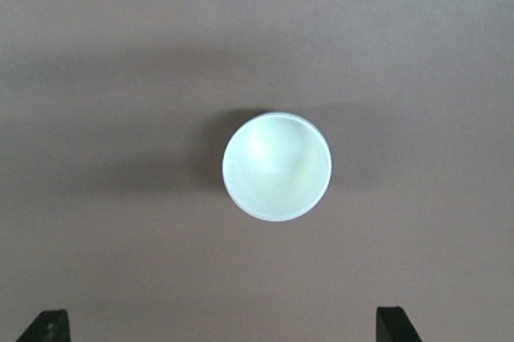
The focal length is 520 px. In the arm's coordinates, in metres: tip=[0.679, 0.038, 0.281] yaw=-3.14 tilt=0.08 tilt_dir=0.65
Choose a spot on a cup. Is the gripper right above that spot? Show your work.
Cup: pixel (275, 168)
Going straight down, the gripper lands at: (261, 145)
Offset right in the picture ≈ 0.012 m
Offset up in the picture ≈ -0.020 m
Picture right, in the arm's axes = (cos(yaw), sin(yaw)) = (cos(-3.14), sin(-3.14)) = (-1.000, -0.002)
Picture up, in the arm's axes = (-sin(yaw), cos(yaw)) = (0.002, -1.000)
Move = offset right × picture right + offset up × picture up = 0.012 × (-1.000, -0.002) + (-0.020) × (0.002, -1.000) = (-0.012, 0.020) m
Goal = tip + move = (0.679, 0.038) + (-0.012, 0.020) = (0.667, 0.058) m
Distance to move = √((-0.012)² + 0.020²) = 0.023 m
Lined up (within 0.02 m)? 0.023 ≥ 0.02, so no
